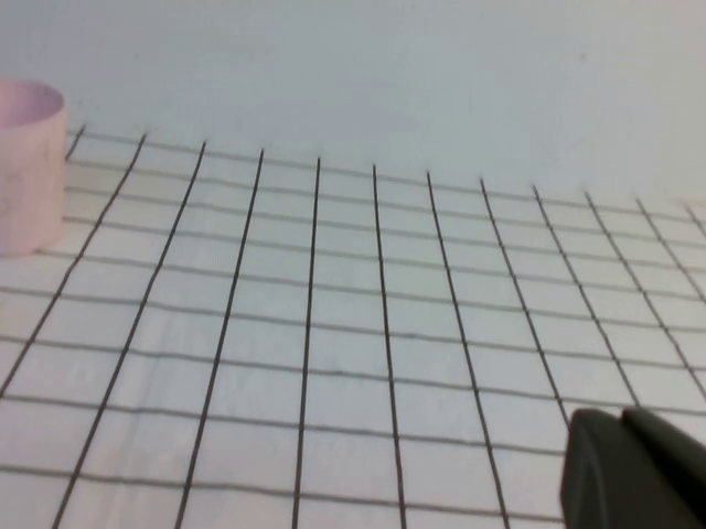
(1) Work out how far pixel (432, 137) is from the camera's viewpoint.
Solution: 20.6in
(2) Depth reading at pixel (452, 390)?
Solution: 13.8in
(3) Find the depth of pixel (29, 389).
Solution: 12.0in
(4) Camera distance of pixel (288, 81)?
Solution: 19.6in
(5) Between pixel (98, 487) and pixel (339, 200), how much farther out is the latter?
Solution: 8.2in
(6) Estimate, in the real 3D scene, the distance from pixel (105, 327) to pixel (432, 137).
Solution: 11.7in
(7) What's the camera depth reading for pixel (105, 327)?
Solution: 13.5in
